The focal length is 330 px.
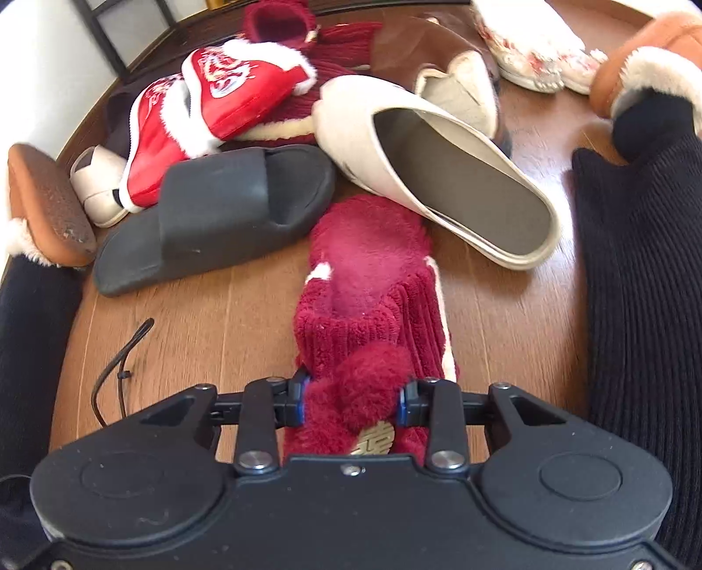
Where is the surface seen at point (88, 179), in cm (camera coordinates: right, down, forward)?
(-35.1, -14.4, 31.2)

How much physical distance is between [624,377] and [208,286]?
33.3 cm

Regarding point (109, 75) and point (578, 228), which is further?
point (109, 75)

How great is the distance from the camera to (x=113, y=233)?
0.30m

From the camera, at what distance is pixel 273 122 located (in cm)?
30.1

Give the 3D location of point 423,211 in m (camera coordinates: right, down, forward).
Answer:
(0.049, -0.053, 0.222)

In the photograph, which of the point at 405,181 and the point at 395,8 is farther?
the point at 395,8

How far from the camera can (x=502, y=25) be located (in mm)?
306

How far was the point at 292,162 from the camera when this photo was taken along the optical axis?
0.890ft

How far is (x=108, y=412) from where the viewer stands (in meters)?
0.23

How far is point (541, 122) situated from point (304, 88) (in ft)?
0.88

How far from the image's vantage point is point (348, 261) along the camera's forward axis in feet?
0.73

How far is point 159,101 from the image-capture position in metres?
0.31

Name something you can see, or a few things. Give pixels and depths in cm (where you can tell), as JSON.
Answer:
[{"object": "cream mule", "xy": [443, 175], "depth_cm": 22.9}, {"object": "black slide", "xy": [215, 215], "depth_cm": 23.5}, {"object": "dark red knit slipper", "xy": [368, 298]}]

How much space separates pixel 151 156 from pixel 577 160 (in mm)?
450

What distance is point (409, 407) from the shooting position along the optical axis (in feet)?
0.32

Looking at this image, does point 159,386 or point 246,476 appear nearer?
point 246,476

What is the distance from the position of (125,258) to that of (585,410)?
0.43m
